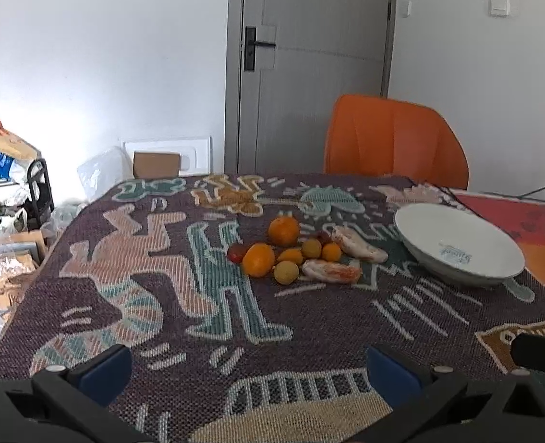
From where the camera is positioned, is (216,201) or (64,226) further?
(64,226)

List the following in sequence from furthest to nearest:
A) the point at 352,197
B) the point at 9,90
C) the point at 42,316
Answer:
the point at 9,90 → the point at 352,197 → the point at 42,316

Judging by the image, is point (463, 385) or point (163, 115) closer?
point (463, 385)

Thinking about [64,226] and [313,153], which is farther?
[313,153]

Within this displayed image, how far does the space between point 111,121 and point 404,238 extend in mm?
1683

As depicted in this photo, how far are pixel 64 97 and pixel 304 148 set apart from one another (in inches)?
52.10

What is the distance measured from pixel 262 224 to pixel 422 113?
2.542 ft

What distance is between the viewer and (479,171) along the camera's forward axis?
121.9 centimetres

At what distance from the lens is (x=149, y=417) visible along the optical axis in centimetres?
21.9

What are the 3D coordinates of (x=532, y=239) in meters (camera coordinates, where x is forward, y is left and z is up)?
(0.583, -0.527, -0.020)

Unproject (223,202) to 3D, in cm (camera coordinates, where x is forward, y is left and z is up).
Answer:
(56.2, 7.7, 3.0)

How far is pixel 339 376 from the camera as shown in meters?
0.27

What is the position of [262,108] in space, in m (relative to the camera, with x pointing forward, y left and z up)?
(1.807, 0.045, 0.592)

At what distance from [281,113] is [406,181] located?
1.21 meters

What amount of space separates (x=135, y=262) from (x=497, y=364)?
1.356 feet

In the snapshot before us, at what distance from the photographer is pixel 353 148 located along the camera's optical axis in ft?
3.09

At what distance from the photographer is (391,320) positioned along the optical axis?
0.34 metres

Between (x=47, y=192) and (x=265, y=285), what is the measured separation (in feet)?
5.91

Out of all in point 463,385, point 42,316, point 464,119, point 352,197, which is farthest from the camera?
point 464,119

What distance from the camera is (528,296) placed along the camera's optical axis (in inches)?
15.27

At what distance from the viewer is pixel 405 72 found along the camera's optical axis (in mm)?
1672

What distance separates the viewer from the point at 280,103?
181.2cm

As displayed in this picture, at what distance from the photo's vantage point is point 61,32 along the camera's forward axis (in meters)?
1.41
